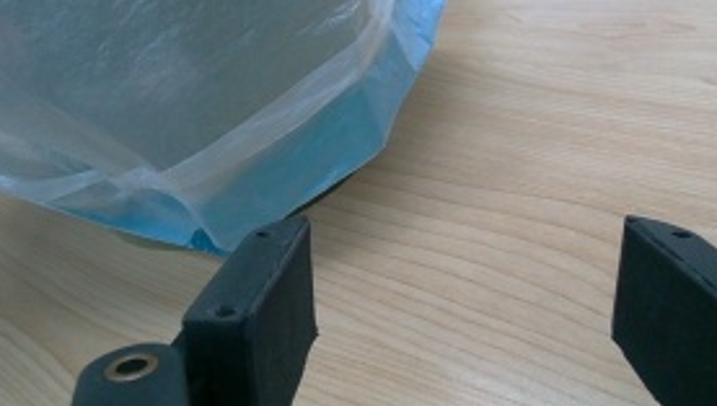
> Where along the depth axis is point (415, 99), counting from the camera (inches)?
12.0 inches
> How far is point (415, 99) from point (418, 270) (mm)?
128 millimetres
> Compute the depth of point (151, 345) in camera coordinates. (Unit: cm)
7.4 centimetres
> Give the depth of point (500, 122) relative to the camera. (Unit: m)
0.265 metres
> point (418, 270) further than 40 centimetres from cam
no
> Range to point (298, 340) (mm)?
95 millimetres
